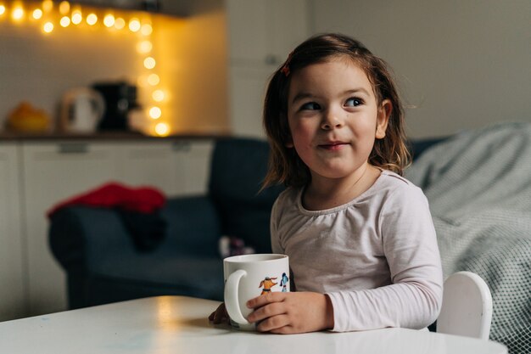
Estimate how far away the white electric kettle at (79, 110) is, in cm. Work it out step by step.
Opposite edges: (58, 109), (104, 109)
Actual size ≈ 27.5 cm
Size in the image = 104 − 58 = 46 px
Focal length ≈ 720 px
Depth = focal length × actual size ÷ size in the image = 720 × 27.5 ÷ 46 = 430.4 cm
